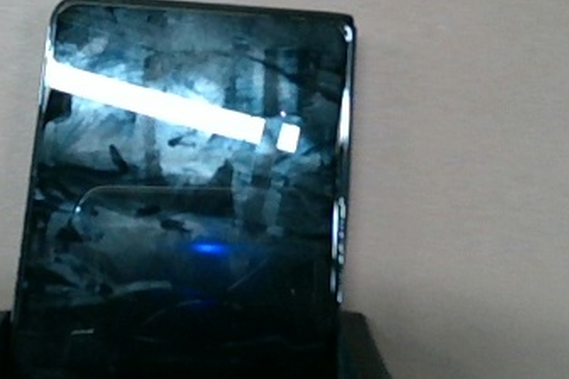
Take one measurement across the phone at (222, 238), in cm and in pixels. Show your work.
Real size ≈ 7.0 cm
Endpoints: (26, 224), (342, 247)
Size in pixels = √((342 − 26)² + (247 − 224)²) = 317 px
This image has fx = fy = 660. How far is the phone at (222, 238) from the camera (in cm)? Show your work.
Distance from the camera = focal length × real size ÷ size in pixels = 660 × 7.0 ÷ 317 = 14.6 cm
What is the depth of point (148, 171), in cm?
14.7
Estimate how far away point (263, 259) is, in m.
0.144
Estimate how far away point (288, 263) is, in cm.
14.4
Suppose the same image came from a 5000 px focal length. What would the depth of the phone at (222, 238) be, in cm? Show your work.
Distance from the camera = focal length × real size ÷ size in pixels = 5000 × 7.0 ÷ 317 = 110.4 cm
